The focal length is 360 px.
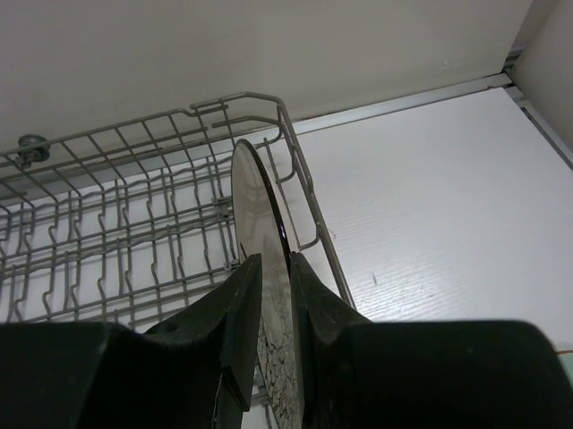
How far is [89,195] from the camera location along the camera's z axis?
0.434 meters

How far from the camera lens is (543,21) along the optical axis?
462mm

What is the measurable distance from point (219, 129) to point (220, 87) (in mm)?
50

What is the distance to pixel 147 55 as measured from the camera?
369mm

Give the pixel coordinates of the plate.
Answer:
(255, 192)

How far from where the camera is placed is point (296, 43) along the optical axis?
403mm

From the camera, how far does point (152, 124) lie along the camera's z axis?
0.418 m

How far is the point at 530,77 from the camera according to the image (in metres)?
0.497

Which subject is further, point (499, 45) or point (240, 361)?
point (499, 45)

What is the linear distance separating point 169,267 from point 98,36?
24.2 cm

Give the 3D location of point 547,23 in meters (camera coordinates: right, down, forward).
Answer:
(0.339, -0.253, 0.458)

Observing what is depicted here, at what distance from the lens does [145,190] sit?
43.5 cm

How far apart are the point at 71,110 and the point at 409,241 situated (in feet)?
1.318

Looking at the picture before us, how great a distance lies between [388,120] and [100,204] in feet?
1.243

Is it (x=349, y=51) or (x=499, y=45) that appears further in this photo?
(x=499, y=45)

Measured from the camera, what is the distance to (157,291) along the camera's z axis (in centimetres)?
36.6

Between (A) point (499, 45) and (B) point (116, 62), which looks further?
(A) point (499, 45)

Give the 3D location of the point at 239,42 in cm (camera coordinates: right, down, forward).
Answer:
(-5.3, -19.1, 38.4)
